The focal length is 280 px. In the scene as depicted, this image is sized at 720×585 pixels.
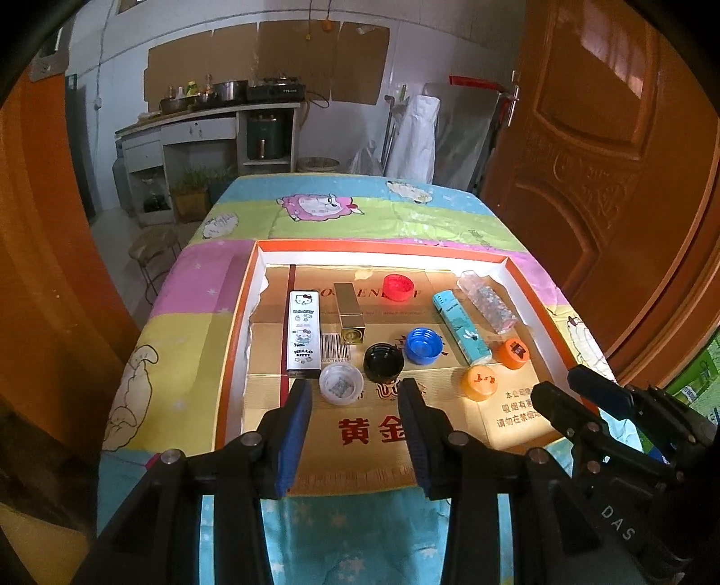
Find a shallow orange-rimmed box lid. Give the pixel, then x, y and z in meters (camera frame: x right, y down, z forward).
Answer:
(239, 324), at (-0.091, 0.008, 0.199)

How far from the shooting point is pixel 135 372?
17.0cm

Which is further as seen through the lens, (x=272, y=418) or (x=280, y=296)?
(x=280, y=296)

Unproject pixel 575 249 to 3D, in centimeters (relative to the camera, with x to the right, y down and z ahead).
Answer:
(56.6, -16.8, 53.4)

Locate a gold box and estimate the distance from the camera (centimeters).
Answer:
(350, 313), 21.7 centimeters

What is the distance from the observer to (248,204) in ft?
1.287

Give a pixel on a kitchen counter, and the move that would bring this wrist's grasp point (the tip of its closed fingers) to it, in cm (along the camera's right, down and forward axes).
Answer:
(212,117), offset (-80.2, -112.4, 95.2)

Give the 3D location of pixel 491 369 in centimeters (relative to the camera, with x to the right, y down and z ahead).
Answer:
(12.0, 4.9, 22.4)

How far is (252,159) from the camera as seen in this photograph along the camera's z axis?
1.390m

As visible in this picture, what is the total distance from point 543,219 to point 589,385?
0.741 metres

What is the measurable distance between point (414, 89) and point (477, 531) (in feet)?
7.347

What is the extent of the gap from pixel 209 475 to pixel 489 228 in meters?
0.517

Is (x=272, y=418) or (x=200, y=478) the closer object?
(x=200, y=478)

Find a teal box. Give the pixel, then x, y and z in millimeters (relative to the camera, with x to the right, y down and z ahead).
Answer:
[461, 326], at (94, 11, 235)

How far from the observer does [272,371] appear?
19.8cm

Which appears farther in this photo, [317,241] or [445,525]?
[317,241]

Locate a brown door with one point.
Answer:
[608, 158]

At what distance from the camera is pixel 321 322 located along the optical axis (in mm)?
233

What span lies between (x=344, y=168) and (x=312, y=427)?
1.850 metres

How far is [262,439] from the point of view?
7.8cm

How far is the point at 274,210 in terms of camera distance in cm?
38.1

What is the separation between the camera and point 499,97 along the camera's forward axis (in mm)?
752

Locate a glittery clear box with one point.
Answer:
(486, 300)
